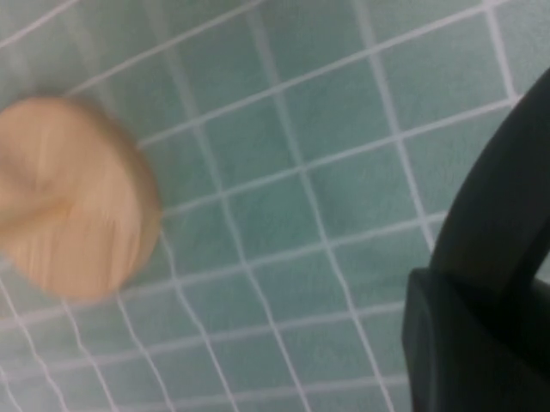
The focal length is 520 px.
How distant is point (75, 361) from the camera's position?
14.59 inches

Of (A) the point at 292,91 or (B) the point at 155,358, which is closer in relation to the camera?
(A) the point at 292,91

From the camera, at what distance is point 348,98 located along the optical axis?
0.790 ft

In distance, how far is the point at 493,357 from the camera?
0.260 feet

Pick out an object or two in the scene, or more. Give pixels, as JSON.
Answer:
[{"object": "headband", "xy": [509, 184]}]

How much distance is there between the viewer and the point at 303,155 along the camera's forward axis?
0.844 ft

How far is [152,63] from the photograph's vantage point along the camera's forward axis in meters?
0.28

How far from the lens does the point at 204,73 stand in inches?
10.47

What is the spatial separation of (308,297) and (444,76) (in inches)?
5.10

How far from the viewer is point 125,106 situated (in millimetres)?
290

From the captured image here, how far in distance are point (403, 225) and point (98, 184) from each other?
16.5 centimetres

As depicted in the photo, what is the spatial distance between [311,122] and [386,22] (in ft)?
0.18

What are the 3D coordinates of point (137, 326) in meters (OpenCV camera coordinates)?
(-0.084, 0.074, 0.337)

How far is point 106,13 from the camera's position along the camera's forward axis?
11.00 inches

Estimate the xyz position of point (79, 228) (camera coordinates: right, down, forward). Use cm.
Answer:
(-10.9, 1.0, 30.2)

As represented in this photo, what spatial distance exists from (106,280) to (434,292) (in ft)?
0.81
